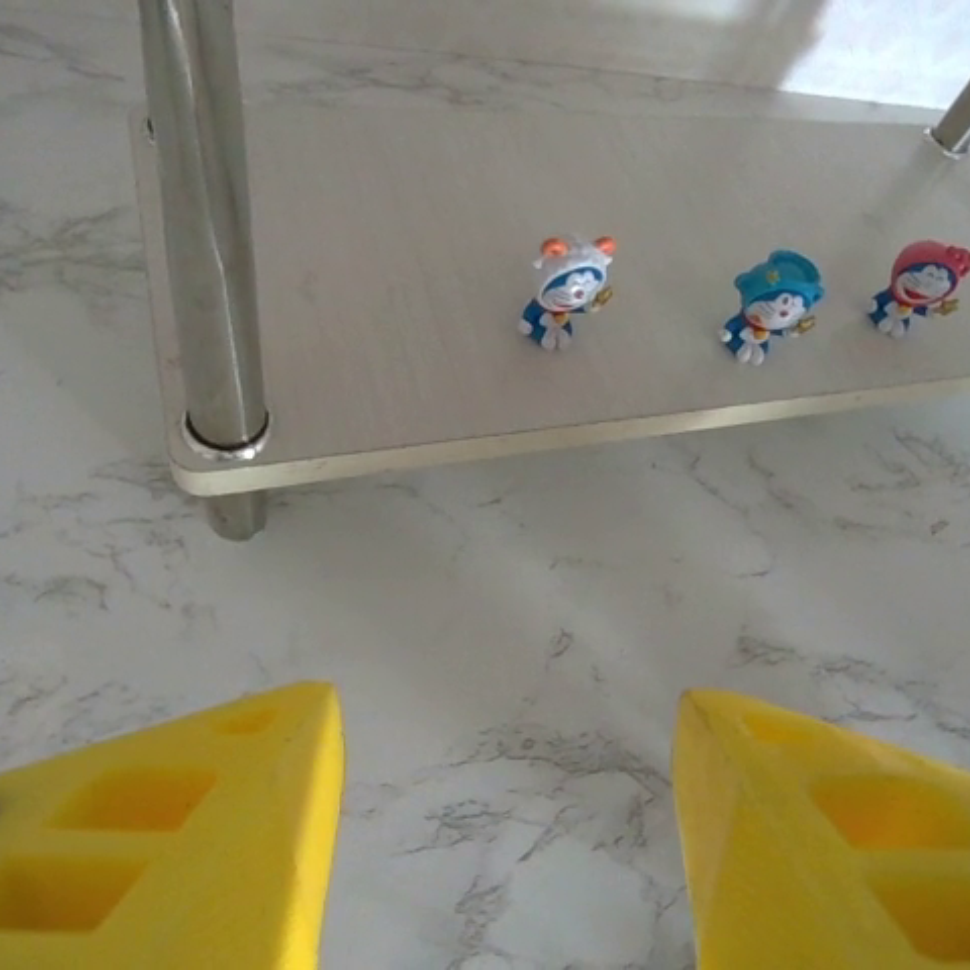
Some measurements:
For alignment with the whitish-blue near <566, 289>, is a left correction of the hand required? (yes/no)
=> No.
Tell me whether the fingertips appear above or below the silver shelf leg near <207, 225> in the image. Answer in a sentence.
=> In the image, the fingertips are below the silver shelf leg near <207, 225>.
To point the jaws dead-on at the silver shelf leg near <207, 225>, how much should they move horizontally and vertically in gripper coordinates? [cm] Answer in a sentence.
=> It's 7.5 centimetres to the left and 3.3 centimetres up in the gripper's frame.
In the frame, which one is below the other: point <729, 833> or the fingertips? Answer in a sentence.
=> Point <729, 833> appears below the fingertips in the frame.
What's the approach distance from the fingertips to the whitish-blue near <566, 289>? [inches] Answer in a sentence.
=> The forward distance from the fingertips along the gripper's pointing direction to the whitish-blue near <566, 289> is 9.0 inches.
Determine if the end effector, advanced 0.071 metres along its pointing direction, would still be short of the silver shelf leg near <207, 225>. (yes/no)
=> Yes.
